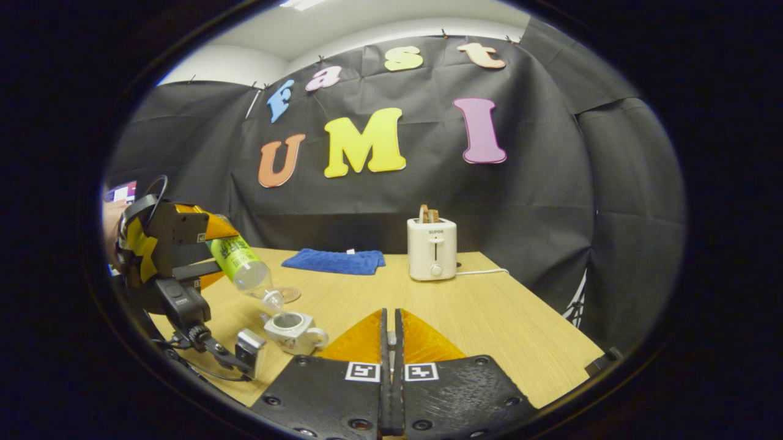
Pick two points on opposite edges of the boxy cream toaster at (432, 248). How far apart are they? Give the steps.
Physical span ~ 12.6 cm
Edge pixels: (407, 249), (455, 248)
Apparent span = sqrt((455 - 407)**2 + (249 - 248)**2) = 48 px
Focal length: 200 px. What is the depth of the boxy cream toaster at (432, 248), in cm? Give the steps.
Distance from the camera = focal length * physical span / apparent span = 200 * 12.6 / 48 = 52.5 cm
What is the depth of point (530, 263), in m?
0.63
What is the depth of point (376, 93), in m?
0.69
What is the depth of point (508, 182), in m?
0.61
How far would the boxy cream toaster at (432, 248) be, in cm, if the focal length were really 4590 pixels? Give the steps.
Distance from the camera = focal length * physical span / apparent span = 4590 * 12.6 / 48 = 1204.9 cm
